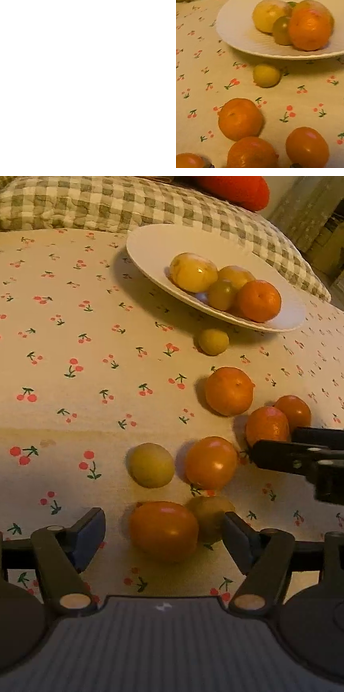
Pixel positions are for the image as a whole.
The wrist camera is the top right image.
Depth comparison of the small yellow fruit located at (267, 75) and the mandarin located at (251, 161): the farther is the small yellow fruit.
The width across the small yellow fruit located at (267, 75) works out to one inch.
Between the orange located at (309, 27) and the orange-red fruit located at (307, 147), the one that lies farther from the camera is the orange.
